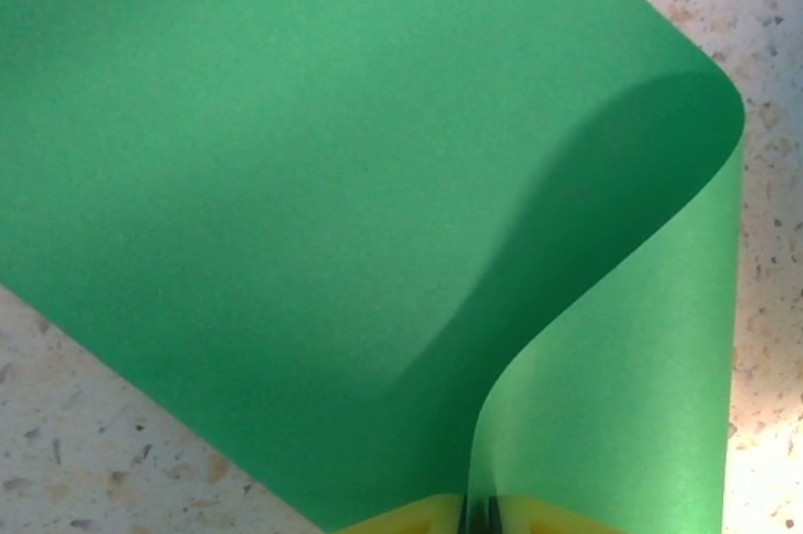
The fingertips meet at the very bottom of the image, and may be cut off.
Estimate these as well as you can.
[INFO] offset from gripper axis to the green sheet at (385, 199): 15 mm left and 44 mm up
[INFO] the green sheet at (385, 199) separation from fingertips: 52 mm
